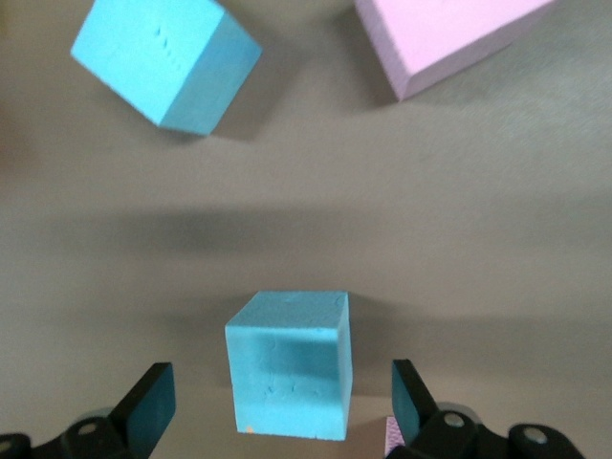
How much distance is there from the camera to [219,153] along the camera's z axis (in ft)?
0.78

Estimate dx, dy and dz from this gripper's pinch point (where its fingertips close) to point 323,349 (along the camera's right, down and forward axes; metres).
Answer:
(0.018, -0.002, 0.017)

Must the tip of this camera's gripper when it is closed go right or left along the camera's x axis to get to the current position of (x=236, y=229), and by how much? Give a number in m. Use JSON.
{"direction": "left", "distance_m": 0.036}

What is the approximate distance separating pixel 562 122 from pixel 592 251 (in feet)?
0.24

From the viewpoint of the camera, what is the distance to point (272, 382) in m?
0.19

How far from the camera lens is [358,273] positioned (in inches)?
9.12

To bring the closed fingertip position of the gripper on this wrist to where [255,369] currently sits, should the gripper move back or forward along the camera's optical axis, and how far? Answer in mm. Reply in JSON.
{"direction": "forward", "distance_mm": 26}

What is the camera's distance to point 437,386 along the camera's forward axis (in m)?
0.23

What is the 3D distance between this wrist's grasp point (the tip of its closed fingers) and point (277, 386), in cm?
3.3

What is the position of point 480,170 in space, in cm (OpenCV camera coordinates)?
(9.8, -3.4, 20.8)

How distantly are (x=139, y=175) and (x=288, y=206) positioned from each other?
106 millimetres

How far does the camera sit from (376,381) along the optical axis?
9.48 inches

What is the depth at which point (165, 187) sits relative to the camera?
9.75 inches

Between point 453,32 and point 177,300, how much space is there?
228mm

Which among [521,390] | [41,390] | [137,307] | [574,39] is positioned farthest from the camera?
[41,390]

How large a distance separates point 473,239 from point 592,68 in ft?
0.35

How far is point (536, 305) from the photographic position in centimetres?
21.3

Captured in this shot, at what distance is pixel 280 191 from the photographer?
0.23 meters

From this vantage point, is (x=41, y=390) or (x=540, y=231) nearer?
(x=540, y=231)

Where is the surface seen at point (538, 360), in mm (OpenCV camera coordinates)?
(137, 77, 218)

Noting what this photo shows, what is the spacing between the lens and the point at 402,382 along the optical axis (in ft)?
0.43

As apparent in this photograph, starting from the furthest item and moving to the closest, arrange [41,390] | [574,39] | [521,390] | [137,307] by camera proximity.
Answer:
1. [41,390]
2. [137,307]
3. [521,390]
4. [574,39]

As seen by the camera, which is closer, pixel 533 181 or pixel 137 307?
pixel 533 181

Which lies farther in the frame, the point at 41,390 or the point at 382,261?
the point at 41,390

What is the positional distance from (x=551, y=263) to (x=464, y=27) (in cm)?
14.0

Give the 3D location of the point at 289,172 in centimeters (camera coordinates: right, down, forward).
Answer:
(-1.2, -3.6, 23.0)

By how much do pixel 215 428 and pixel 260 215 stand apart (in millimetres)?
163
